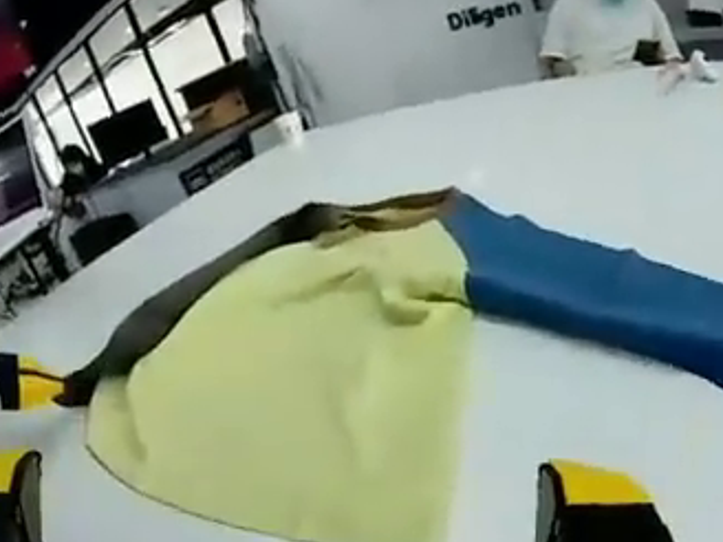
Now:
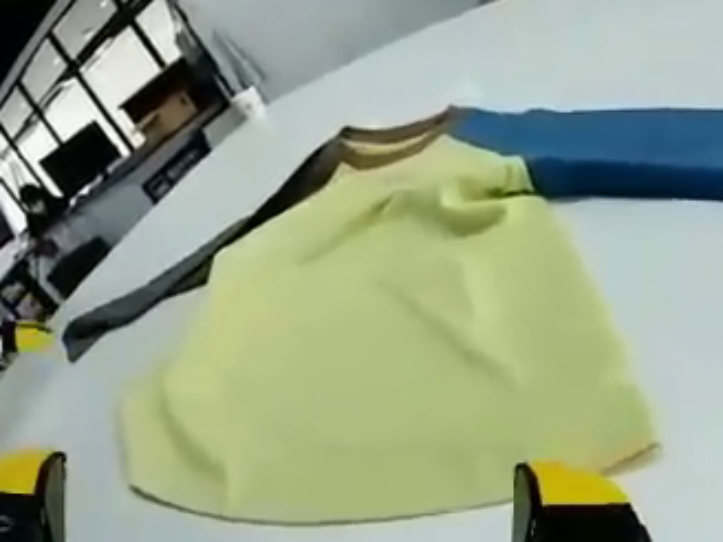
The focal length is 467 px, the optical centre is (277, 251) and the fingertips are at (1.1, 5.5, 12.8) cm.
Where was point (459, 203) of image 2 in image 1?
[395, 298]
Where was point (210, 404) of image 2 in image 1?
[158, 405]
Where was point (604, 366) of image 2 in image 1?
[429, 473]
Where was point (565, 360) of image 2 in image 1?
[407, 459]
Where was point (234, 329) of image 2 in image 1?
[197, 350]
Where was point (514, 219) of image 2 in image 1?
[432, 325]
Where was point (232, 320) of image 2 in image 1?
[199, 342]
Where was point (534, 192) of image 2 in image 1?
[467, 304]
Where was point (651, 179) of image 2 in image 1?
[580, 323]
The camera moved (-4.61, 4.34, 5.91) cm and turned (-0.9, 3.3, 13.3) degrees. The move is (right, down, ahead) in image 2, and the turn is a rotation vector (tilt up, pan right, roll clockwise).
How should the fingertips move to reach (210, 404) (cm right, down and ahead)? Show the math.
Match in image 1: (158, 405)
Lens distortion: too large to triangulate
Depth: about 29.5 cm
Right of the camera: about -4.4 cm
Down from the camera: about 10.1 cm
From the fingertips = (right, down, depth) - fingertips = (-4.4, 10.1, 29.5) - (1.1, 5.5, 12.8) = (-5.5, 4.6, 16.7) cm
Between the fingers? no
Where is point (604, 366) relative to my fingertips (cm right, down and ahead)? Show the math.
Match in image 1: (429, 473)
Lens distortion: too large to triangulate
Depth: about 16.1 cm
Right of the camera: about 14.2 cm
Down from the camera: about 5.0 cm
From the fingertips = (right, down, depth) - fingertips = (14.2, 5.0, 16.1) - (1.1, 5.5, 12.8) = (13.1, -0.5, 3.3) cm
Between the fingers? no
